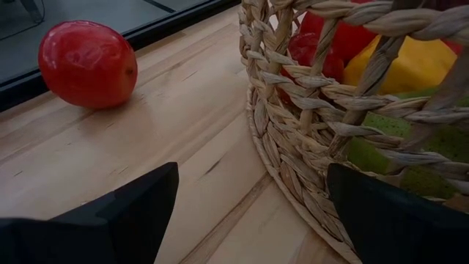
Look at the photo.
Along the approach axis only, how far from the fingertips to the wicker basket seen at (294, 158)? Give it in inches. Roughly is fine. 3 inches.
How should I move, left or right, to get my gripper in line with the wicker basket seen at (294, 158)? Right.
